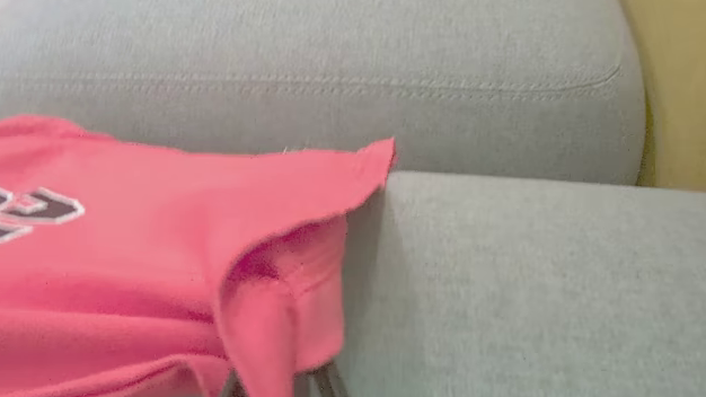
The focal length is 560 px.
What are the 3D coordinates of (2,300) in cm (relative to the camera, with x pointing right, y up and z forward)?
(-10.7, -3.0, 15.5)

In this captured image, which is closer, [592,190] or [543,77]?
[592,190]

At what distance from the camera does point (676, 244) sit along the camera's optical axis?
246mm

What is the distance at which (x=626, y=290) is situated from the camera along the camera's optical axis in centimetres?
21.8

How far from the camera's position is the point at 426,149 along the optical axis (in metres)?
0.42

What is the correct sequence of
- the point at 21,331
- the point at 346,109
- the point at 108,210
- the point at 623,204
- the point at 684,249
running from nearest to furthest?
the point at 21,331
the point at 108,210
the point at 684,249
the point at 623,204
the point at 346,109

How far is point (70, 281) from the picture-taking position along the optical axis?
0.521ft

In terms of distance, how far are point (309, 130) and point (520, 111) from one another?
146mm

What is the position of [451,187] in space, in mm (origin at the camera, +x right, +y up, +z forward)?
(46, 4, 279)

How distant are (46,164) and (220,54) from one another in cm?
20.8

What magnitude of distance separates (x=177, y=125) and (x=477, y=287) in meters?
0.29

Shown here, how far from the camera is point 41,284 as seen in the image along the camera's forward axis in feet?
0.52

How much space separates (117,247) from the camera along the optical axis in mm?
181

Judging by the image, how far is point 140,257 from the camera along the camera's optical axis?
0.17 m

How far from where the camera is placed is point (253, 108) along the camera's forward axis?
1.380 ft

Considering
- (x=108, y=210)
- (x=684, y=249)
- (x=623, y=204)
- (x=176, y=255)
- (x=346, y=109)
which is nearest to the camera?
(x=176, y=255)

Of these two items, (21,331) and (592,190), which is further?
(592,190)

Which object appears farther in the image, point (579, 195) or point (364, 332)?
point (579, 195)

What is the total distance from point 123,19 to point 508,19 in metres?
0.29

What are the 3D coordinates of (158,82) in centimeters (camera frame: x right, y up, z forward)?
(-14.7, 8.7, 42.6)

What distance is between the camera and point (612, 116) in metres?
0.43

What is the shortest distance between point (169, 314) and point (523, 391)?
0.373ft

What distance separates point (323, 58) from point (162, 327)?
1.013ft
